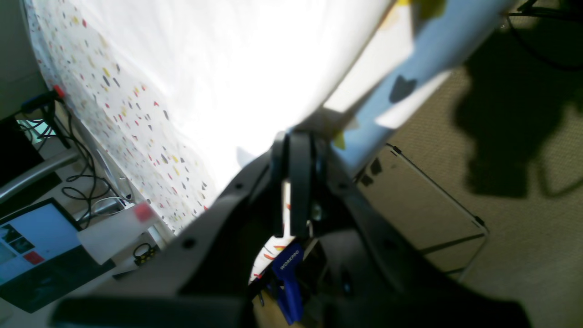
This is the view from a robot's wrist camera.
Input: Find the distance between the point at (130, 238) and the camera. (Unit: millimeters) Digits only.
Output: 561
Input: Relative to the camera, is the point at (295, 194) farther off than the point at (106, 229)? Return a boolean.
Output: False
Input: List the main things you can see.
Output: Speckled cloth, black gripper, screen, cables, floor
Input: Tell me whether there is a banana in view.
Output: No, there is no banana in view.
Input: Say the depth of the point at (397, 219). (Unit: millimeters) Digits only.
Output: 1065
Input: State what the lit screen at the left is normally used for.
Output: It is used for displaying information from a computer.
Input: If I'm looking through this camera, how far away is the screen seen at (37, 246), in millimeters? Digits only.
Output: 837
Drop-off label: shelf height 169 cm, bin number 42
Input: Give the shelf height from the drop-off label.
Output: 169 cm
